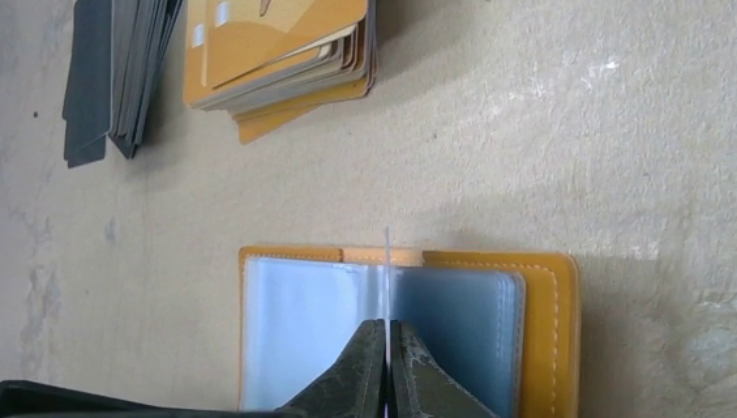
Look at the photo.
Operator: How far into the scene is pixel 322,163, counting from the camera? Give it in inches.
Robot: Depth: 8.4 in.
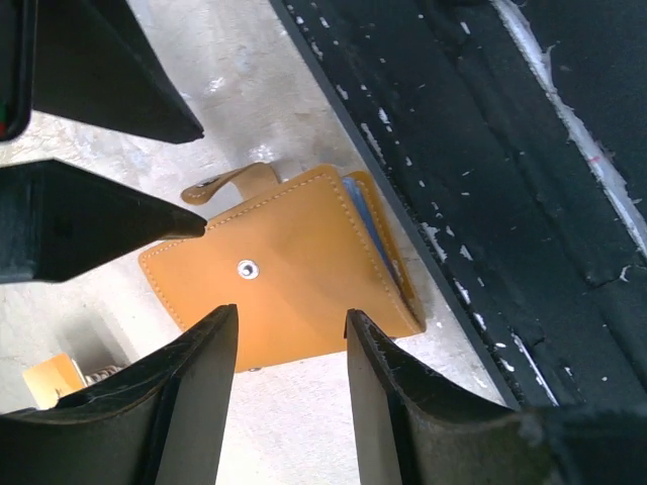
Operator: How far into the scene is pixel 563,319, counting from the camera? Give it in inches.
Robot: Depth: 6.3 in.
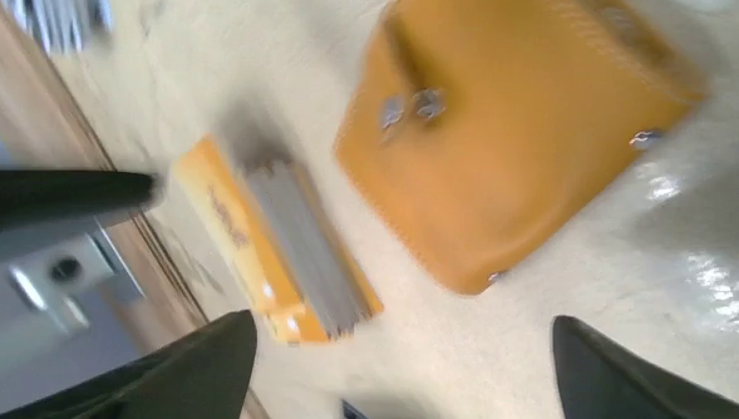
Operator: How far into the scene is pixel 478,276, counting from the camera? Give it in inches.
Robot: Depth: 7.1 in.
